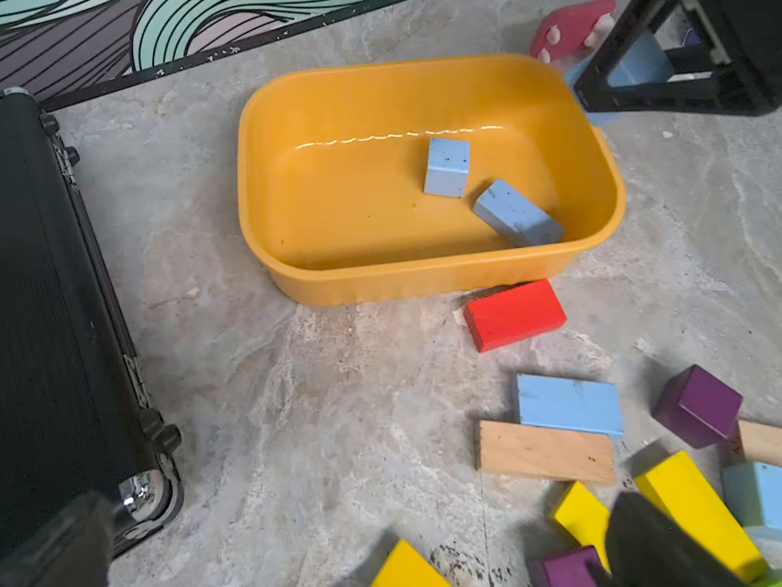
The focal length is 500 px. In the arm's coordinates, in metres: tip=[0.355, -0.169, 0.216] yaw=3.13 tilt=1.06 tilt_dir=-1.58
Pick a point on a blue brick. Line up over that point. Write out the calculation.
Blue brick: pixel (567, 405)
Spot straight below the gripper: (360, 557)
Error right in the picture ≈ 0.124 m
Error up in the picture ≈ 0.070 m
Picture right, in the arm's axes = (cos(yaw), sin(yaw)) = (cos(3.13), sin(3.13)) = (-1.000, 0.012)
Picture up, in the arm's axes = (-sin(yaw), cos(yaw)) = (-0.012, -1.000)
Move = error right × picture right + error up × picture up = 0.124 × (-1.000, 0.012) + 0.070 × (-0.012, -1.000) = (-0.125, -0.069) m
Goal = tip + move = (0.355, -0.169) + (-0.125, -0.069) = (0.230, -0.238) m
Distance to move = √((-0.125)² + (-0.069)²) = 0.143 m
Lined up to begin with (within 0.02 m)? 0.143 ≥ 0.02, so no
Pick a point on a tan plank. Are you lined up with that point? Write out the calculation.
Tan plank: pixel (522, 451)
Spot straight below the gripper: (360, 557)
Error right in the picture ≈ 0.093 m
Error up in the picture ≈ 0.047 m
Picture right, in the arm's axes = (cos(yaw), sin(yaw)) = (cos(3.13), sin(3.13)) = (-1.000, 0.012)
Picture up, in the arm's axes = (-sin(yaw), cos(yaw)) = (-0.012, -1.000)
Move = error right × picture right + error up × picture up = 0.093 × (-1.000, 0.012) + 0.047 × (-0.012, -1.000) = (-0.094, -0.046) m
Goal = tip + move = (0.355, -0.169) + (-0.094, -0.046) = (0.261, -0.215) m
Distance to move = √((-0.094)² + (-0.046)²) = 0.105 m
Lined up (within 0.02 m)? 0.105 ≥ 0.02, so no
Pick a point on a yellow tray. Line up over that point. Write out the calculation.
Yellow tray: pixel (349, 235)
Spot straight below the gripper: (360, 557)
Error right in the picture ≈ -0.007 m
Error up in the picture ≈ 0.191 m
Picture right, in the arm's axes = (cos(yaw), sin(yaw)) = (cos(3.13), sin(3.13)) = (-1.000, 0.012)
Picture up, in the arm's axes = (-sin(yaw), cos(yaw)) = (-0.012, -1.000)
Move = error right × picture right + error up × picture up = -0.007 × (-1.000, 0.012) + 0.191 × (-0.012, -1.000) = (0.005, -0.191) m
Goal = tip + move = (0.355, -0.169) + (0.005, -0.191) = (0.360, -0.360) m
Distance to move = √(0.005² + (-0.191)²) = 0.191 m
Lined up to begin with (within 0.02 m)? 0.191 ≥ 0.02, so no
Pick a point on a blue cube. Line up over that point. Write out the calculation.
Blue cube: pixel (769, 494)
Spot straight below the gripper: (360, 557)
Error right in the picture ≈ 0.215 m
Error up in the picture ≈ 0.023 m
Picture right, in the arm's axes = (cos(yaw), sin(yaw)) = (cos(3.13), sin(3.13)) = (-1.000, 0.012)
Picture up, in the arm's axes = (-sin(yaw), cos(yaw)) = (-0.012, -1.000)
Move = error right × picture right + error up × picture up = 0.215 × (-1.000, 0.012) + 0.023 × (-0.012, -1.000) = (-0.215, -0.020) m
Goal = tip + move = (0.355, -0.169) + (-0.215, -0.020) = (0.140, -0.189) m
Distance to move = √((-0.215)² + (-0.020)²) = 0.216 m
Lined up to begin with (within 0.02 m)? 0.216 ≥ 0.02, so no
